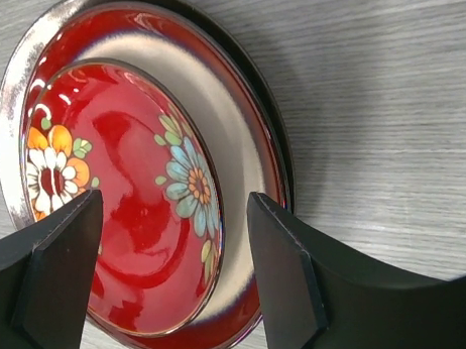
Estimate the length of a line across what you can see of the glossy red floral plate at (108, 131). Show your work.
Actual size ≈ 15.2 cm
Edges: (58, 73), (196, 315)
Apparent size = √((196 − 58)² + (315 − 73)²) = 279 px
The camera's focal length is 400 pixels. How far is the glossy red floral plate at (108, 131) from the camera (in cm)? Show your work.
Distance from the camera = focal length × actual size ÷ apparent size = 400 × 15.2 ÷ 279 = 21.8 cm
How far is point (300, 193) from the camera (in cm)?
21.4
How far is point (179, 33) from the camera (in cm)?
18.5
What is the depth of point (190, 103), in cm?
18.8
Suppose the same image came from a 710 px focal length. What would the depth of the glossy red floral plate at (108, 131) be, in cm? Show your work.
Distance from the camera = focal length × actual size ÷ apparent size = 710 × 15.2 ÷ 279 = 38.7 cm
